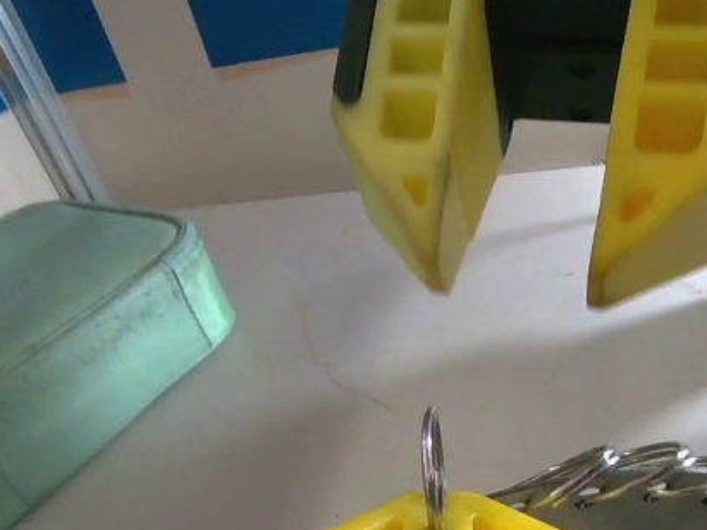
What depth would a depth sensor at the camera report for point x=473, y=264? Its depth is about 0.535 m.
Can you tell how far point x=430, y=59 is from the camera? It's 0.128 m away.
What's the camera's distance to point x=568, y=184? The camera is 0.606 m from point x=568, y=184.
Point x=215, y=21 further away than point x=92, y=207? (yes/no) yes
camera to point x=408, y=319 distance pls The depth is 0.499 m.
what depth is point x=408, y=73 at 0.130 m, roughly.
